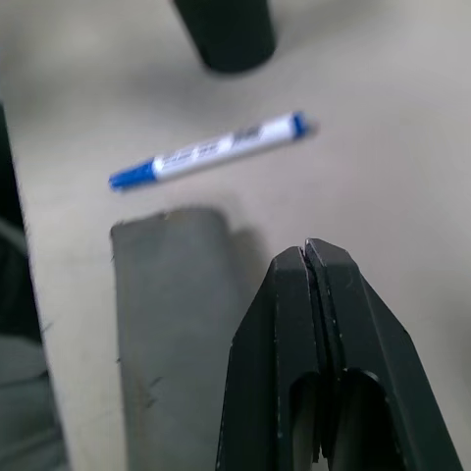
Question: How long is the blue-capped marker, as best you can tell? No need to be exact.
Answer: Roughly 12 cm.

